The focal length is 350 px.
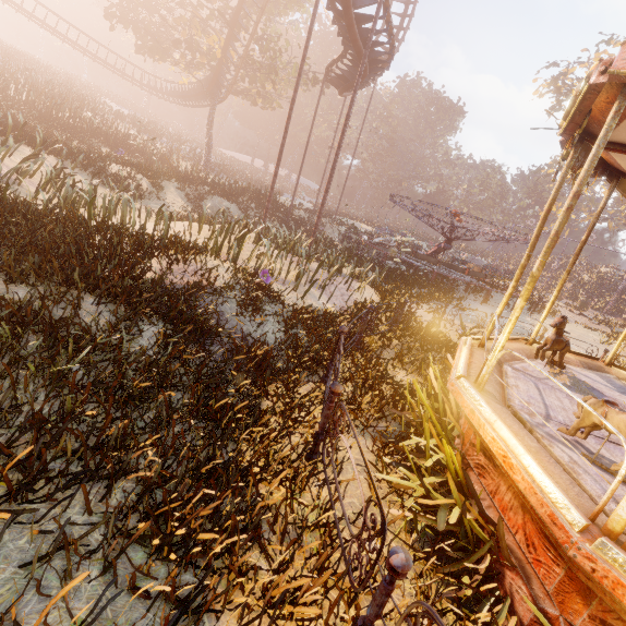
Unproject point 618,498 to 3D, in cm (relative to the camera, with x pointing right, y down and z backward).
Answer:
(275, 167, -305)

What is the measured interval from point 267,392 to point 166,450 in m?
2.06

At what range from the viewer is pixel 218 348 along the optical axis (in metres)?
5.96

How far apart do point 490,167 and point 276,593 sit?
3627 inches

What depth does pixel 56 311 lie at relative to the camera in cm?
478

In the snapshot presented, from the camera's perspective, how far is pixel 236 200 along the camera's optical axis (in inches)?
841

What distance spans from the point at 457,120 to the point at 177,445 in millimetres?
84647

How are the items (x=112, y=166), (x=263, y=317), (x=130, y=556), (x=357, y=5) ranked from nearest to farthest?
1. (x=130, y=556)
2. (x=263, y=317)
3. (x=357, y=5)
4. (x=112, y=166)

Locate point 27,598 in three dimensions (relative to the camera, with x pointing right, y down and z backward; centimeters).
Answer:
(-163, 163, -210)

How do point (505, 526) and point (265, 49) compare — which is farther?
point (265, 49)

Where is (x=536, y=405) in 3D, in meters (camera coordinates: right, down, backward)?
(2.94, 1.21, -4.49)

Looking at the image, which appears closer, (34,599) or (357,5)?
(34,599)

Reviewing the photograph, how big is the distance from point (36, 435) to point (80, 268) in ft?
11.1

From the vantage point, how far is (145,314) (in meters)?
5.64

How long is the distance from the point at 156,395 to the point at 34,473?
1707 mm

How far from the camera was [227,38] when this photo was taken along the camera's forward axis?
80.0 feet

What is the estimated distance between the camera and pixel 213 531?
3137 mm

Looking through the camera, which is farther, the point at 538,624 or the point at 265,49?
the point at 265,49

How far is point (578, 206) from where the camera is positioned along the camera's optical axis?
190ft

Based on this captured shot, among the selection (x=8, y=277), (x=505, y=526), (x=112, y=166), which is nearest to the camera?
(x=505, y=526)

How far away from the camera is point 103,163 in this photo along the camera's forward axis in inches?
622

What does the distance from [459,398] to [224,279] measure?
5.42 metres

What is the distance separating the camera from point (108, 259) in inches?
259
